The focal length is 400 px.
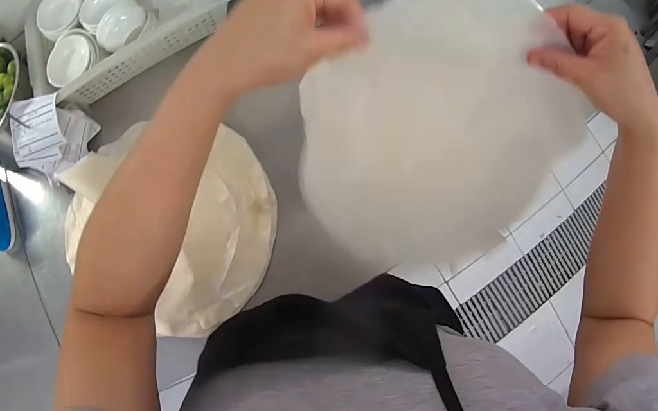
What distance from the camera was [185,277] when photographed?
40.9cm

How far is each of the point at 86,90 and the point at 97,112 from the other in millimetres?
75

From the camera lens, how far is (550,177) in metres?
1.425

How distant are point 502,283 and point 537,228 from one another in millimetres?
257

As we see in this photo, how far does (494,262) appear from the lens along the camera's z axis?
1348 millimetres

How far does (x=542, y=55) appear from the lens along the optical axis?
24.2cm

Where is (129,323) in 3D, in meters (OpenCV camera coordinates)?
(-0.142, 0.089, 0.251)

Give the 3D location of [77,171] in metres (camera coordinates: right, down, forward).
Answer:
(-0.305, -0.033, 0.409)

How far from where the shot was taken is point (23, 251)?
45.5 cm

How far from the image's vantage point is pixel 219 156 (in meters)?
0.451

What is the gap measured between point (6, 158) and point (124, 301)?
0.447 meters

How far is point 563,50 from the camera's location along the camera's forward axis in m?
0.236

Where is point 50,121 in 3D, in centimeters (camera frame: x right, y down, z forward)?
(-34.1, -9.1, 38.8)

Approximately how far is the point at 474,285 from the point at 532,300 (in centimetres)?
25.4

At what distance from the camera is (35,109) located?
0.381m

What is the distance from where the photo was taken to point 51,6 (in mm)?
398
